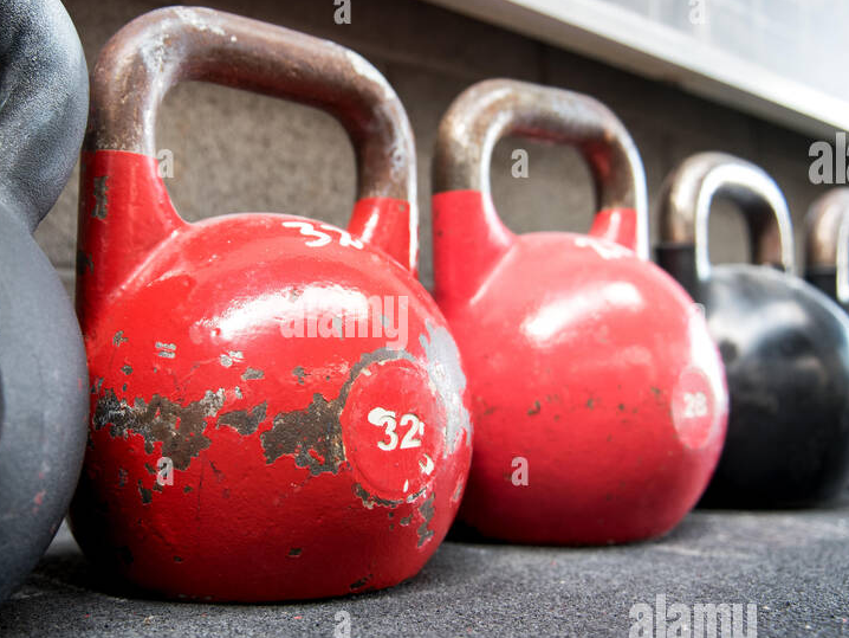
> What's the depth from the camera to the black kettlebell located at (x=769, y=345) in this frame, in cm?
That's 89.9 centimeters.
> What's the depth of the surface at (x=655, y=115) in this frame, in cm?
That's 126.4 centimeters.
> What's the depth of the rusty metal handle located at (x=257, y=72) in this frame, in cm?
That's 66.7 centimeters.
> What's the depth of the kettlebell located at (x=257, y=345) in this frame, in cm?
That's 57.6 centimeters.
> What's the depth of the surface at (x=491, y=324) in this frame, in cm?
That's 75.1 centimeters.
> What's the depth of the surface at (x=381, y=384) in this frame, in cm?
That's 58.7 centimeters.
